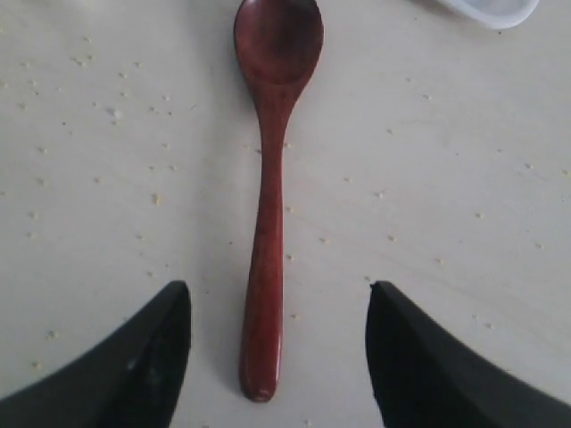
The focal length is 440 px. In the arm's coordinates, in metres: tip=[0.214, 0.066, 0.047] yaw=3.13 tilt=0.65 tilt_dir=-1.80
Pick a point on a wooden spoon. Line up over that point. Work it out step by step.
Wooden spoon: pixel (278, 33)
Where the gripper would land: (255, 314)
Offset right in the picture ≈ 0.006 m
Offset up in the picture ≈ 0.125 m
Picture right, in the arm's axes = (cos(yaw), sin(yaw)) = (cos(3.13), sin(3.13)) = (-1.000, 0.012)
Picture up, in the arm's axes = (-sin(yaw), cos(yaw)) = (-0.012, -1.000)
Move = offset right × picture right + offset up × picture up = 0.006 × (-1.000, 0.012) + 0.125 × (-0.012, -1.000) = (-0.007, -0.125) m
Target = tip + move = (0.214, 0.066) + (-0.007, -0.125) = (0.207, -0.059) m
Distance to move = √((-0.007)² + (-0.125)²) = 0.125 m
Lined up to begin with (within 0.02 m)? 0.125 ≥ 0.02, so no
